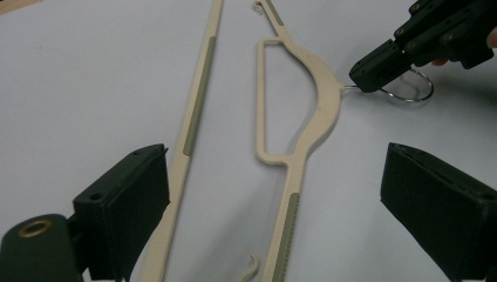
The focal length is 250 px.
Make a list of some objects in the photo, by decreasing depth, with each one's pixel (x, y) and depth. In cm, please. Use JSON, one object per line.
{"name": "beige plastic hanger", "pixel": [329, 88], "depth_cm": 22.1}
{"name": "beige plastic hanger", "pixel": [160, 242], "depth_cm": 14.2}

